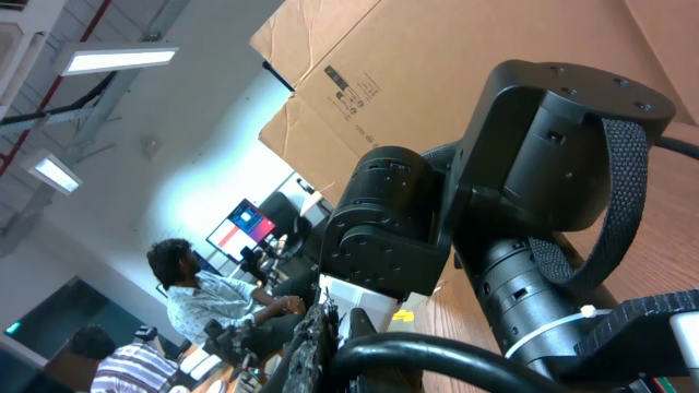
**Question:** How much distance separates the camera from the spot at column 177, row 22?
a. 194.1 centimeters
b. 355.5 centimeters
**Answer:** b

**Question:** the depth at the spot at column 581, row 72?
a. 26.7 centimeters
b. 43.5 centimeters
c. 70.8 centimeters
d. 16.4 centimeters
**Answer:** d

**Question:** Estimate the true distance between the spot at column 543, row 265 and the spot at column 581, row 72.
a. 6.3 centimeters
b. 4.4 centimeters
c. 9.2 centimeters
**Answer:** c

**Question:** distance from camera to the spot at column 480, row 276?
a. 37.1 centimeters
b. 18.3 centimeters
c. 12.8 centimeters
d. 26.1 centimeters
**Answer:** b

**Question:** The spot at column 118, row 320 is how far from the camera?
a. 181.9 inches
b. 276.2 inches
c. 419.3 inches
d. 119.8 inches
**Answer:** a

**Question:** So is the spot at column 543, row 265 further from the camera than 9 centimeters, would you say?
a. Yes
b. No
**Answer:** a

